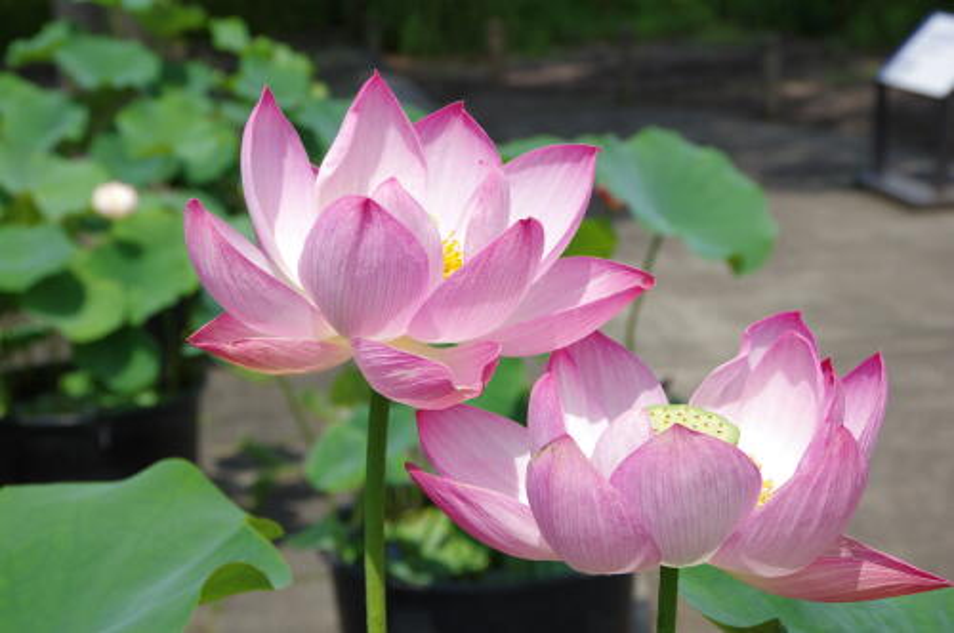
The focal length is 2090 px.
Camera distance of the yellow seed pod?
[A] 29 cm
[B] 48 cm
[C] 80 cm
[D] 133 cm
-> C
In the actual world, the pink lotus flower near (x=403, y=254) is how far from the yellow seed pod near (x=693, y=422)?
[A] 20 cm
[B] 13 cm
-> B
Give the depth of the pink lotus flower near (x=403, y=254) relative to the camera.
[A] 80 cm
[B] 148 cm
-> A
size check: the yellow seed pod or the pink lotus flower near (x=403, y=254), which wins?
[A] the yellow seed pod
[B] the pink lotus flower
-> B
From the camera, how far is the pink petal near (x=277, y=183)?
[A] 157 cm
[B] 86 cm
-> B
